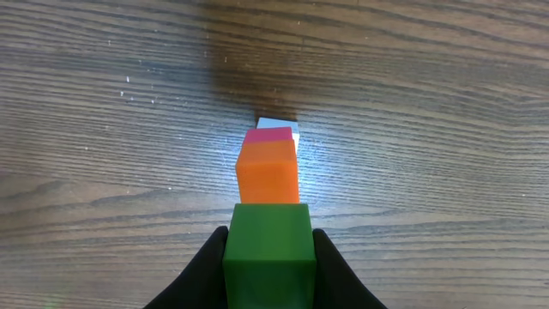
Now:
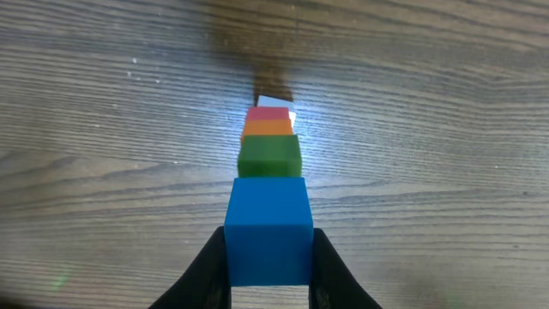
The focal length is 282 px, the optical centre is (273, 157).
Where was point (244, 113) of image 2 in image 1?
[243, 136]
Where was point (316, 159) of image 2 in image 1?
[324, 185]
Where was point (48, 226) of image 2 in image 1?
[31, 255]
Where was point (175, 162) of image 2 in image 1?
[169, 188]
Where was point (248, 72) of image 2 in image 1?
[249, 92]
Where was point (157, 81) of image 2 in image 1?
[152, 101]
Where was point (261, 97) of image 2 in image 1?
[261, 118]
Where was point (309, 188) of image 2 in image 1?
[315, 217]
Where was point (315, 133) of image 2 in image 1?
[322, 157]
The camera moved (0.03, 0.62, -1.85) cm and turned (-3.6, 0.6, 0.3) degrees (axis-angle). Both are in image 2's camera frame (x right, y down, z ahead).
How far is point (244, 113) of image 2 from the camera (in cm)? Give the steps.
Same point in image 1: (243, 136)
Lens distortion: small
With the camera's turn undone = (243, 136) rotated by (3.6, -0.6, -0.3) degrees = (240, 118)
Disparity in y = 118 − 113 = 5 px, too small to triangulate
Depth ≈ 21.3 cm
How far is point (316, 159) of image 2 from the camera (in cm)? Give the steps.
Same point in image 1: (324, 185)
Lens distortion: small
With the camera's turn undone = (324, 185) rotated by (3.6, -0.6, -0.3) degrees = (321, 167)
Disparity in y = 167 − 159 = 8 px, too small to triangulate
Depth ≈ 22.9 cm
